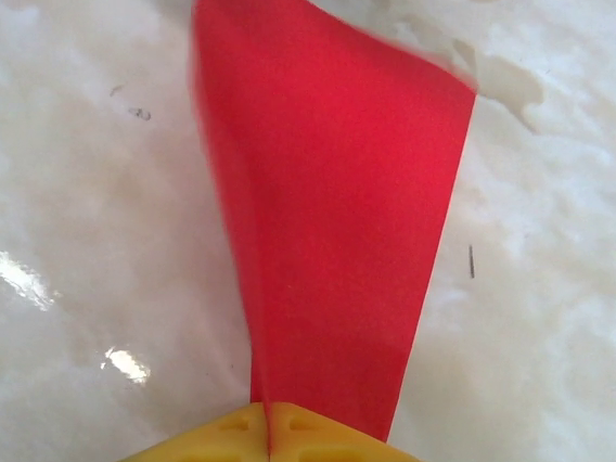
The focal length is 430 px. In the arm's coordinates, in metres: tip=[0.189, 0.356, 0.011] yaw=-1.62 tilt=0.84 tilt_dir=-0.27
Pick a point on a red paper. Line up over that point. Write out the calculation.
Red paper: at (335, 131)
Going straight down, the gripper lands at: (267, 425)
Gap right in the image ~ 0.020 m
Gap up in the image ~ 0.081 m
Image right, in the arm's axes = (cos(yaw), sin(yaw)) = (cos(-1.62), sin(-1.62)) = (-0.049, -0.999)
Image up, in the arm's axes = (-sin(yaw), cos(yaw)) = (0.999, -0.049)
Move = gap right * image right + gap up * image up = 0.020 * (-0.049, -0.999) + 0.081 * (0.999, -0.049) = (0.080, -0.024) m
Goal = tip + move = (0.189, 0.356) + (0.080, -0.024) = (0.269, 0.332) m
Length of the move = sqrt(0.080**2 + (-0.024)**2) = 0.084 m
Lined up before the move (within 0.02 m)? 0.084 >= 0.02, so no
